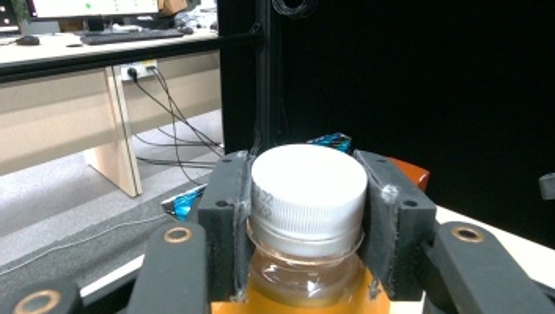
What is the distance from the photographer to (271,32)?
52.17 inches

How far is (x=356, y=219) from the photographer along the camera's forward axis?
0.079 m

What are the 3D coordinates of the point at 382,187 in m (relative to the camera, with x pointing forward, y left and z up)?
(0.080, -0.025, -0.007)

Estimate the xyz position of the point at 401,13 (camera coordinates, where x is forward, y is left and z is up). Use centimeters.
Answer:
(107.6, -39.3, 45.6)

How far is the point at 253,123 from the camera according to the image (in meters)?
1.549

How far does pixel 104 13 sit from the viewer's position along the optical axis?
1610 mm

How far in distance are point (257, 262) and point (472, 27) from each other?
1.122m

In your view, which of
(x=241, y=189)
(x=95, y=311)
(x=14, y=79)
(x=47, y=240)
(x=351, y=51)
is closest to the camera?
(x=95, y=311)

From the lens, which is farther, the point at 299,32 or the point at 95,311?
the point at 299,32

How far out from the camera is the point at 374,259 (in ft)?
0.266

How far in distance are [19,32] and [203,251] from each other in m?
1.874

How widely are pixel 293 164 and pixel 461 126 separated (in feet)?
3.755

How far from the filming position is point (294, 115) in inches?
58.94

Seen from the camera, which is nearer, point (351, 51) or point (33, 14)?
point (351, 51)

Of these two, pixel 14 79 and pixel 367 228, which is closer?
pixel 367 228

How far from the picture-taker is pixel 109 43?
142.2 cm

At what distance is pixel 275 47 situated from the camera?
136.9 centimetres

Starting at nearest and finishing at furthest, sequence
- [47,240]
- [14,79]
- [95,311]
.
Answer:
[95,311]
[14,79]
[47,240]

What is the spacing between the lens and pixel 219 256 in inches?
2.92

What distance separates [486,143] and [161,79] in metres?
1.313

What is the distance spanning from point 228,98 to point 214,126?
1.713ft

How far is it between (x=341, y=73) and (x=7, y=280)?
1.450 m

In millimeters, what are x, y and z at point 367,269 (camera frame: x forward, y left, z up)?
(84, -22, -28)
